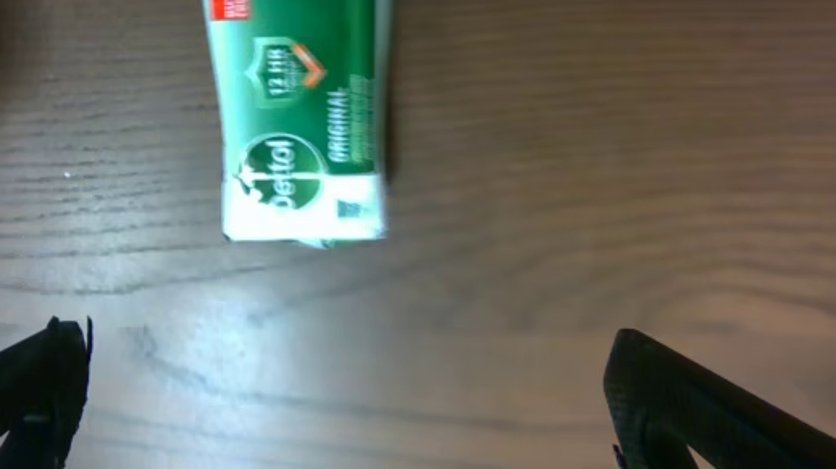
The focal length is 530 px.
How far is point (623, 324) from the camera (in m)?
0.220
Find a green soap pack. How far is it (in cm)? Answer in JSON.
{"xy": [297, 23], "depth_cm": 15.4}
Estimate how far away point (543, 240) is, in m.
0.208
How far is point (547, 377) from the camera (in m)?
0.228
